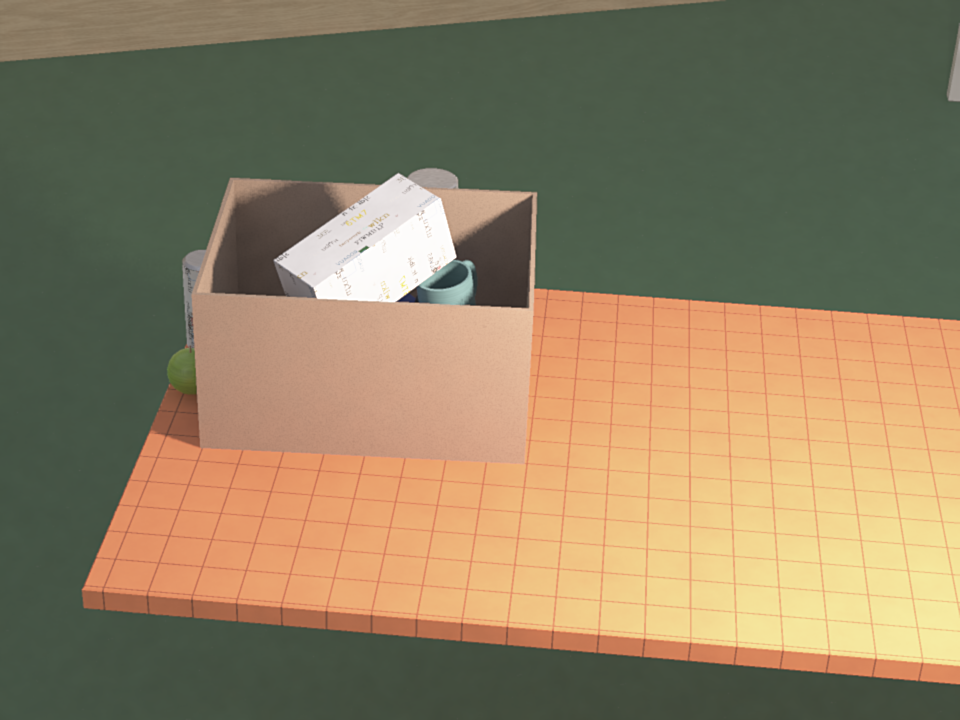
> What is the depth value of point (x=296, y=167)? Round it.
4.5 m
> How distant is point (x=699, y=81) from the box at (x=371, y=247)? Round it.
3.0 m
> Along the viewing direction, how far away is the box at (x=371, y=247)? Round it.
2.2 m
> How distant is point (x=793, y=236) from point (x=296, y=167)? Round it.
1.2 m
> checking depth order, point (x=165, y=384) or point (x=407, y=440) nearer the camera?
point (x=407, y=440)
